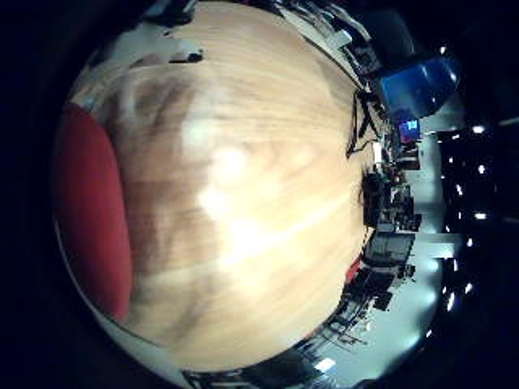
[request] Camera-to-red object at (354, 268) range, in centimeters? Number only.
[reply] 82.9
